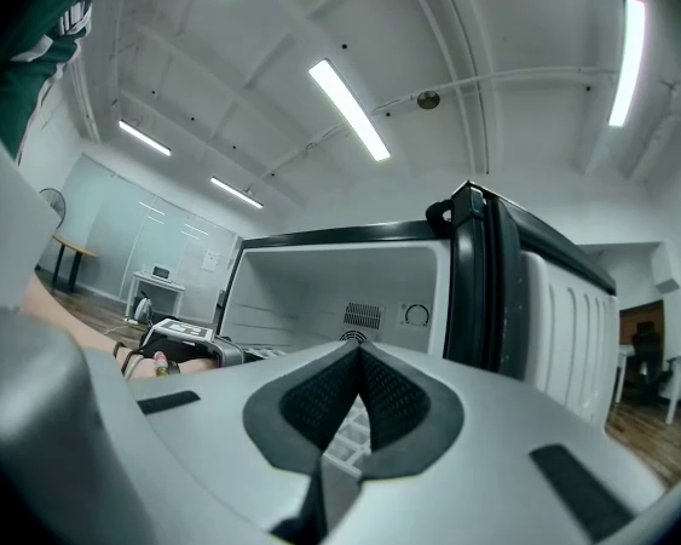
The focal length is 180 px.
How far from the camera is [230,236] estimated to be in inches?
170.91

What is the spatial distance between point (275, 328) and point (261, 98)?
326.3cm

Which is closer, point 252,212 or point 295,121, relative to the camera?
point 295,121

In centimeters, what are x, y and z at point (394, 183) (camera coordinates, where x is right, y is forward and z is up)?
(95.2, 291.4, 157.9)

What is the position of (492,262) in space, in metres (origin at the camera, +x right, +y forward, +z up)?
(0.086, 0.083, 0.004)

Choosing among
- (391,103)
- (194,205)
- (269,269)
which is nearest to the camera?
(269,269)

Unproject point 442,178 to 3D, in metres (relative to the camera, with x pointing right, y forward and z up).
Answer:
(1.589, 2.382, 1.469)

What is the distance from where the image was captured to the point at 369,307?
389mm

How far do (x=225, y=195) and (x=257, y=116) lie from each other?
2504 millimetres

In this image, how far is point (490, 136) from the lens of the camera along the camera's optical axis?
1.409 meters

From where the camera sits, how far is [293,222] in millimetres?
4614

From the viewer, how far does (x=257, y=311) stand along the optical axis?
0.383 m

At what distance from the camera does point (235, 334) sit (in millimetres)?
345

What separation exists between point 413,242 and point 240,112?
12.170 feet

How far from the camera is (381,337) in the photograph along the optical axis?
1.161ft

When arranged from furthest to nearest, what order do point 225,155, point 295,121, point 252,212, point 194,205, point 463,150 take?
point 252,212 → point 194,205 → point 225,155 → point 295,121 → point 463,150

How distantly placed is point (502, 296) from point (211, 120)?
4.348 m

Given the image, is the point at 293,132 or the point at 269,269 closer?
the point at 269,269

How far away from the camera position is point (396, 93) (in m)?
1.513

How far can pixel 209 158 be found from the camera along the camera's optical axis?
3212 millimetres

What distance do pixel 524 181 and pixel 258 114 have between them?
4154 millimetres

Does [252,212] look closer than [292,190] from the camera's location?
No

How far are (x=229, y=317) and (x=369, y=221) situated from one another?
3024 millimetres
